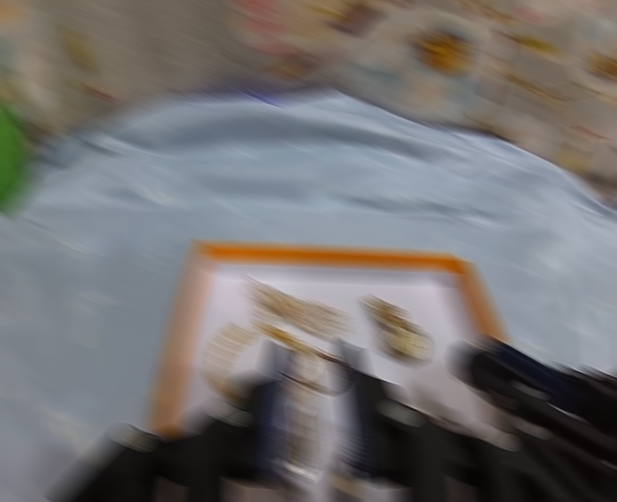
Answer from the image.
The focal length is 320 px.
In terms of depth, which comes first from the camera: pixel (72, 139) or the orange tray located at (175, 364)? the orange tray located at (175, 364)
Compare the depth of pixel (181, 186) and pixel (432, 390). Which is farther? pixel (181, 186)
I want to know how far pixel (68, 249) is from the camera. 0.244 m
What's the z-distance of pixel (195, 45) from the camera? 0.316 m
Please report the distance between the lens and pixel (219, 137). 0.337 m
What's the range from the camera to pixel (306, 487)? 0.135 m
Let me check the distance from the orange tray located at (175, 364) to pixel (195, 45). 0.360 m
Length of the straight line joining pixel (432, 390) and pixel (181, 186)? 0.304 m
